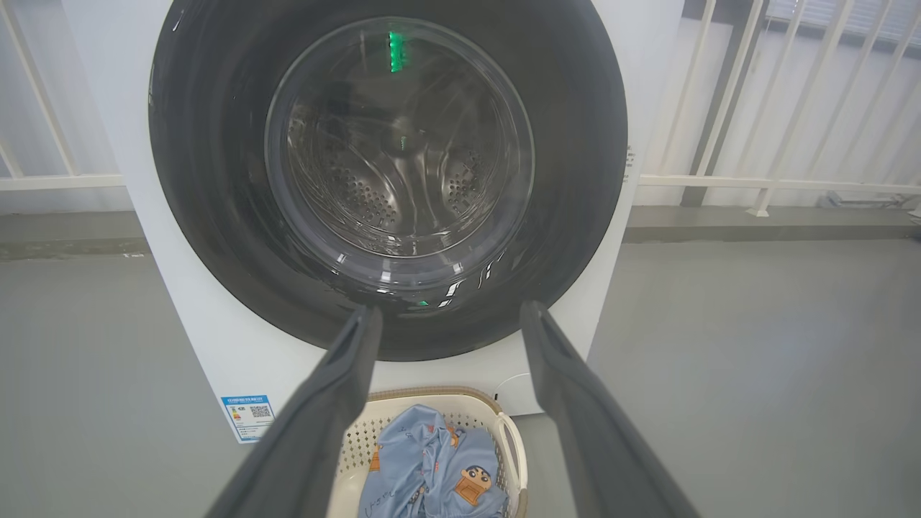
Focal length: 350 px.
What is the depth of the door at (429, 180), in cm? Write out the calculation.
Actual size ~ 45.6 cm
Edge pixels: (160, 180), (622, 180)
Apparent size = 622 - 160 = 462 px
Distance from the camera = focal length * actual size / apparent size = 350 * 45.6 / 462 = 34.5 cm
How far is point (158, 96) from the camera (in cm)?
29.1
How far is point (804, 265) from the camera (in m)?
1.205
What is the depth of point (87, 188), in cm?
104.6
